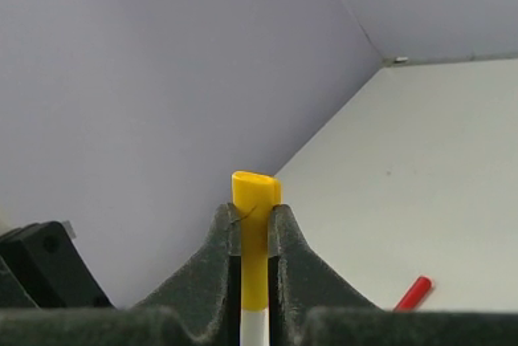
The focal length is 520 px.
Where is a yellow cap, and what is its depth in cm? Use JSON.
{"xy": [256, 192], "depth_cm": 13.7}
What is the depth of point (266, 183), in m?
0.137
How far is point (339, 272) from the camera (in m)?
0.536
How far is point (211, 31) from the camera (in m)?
0.783
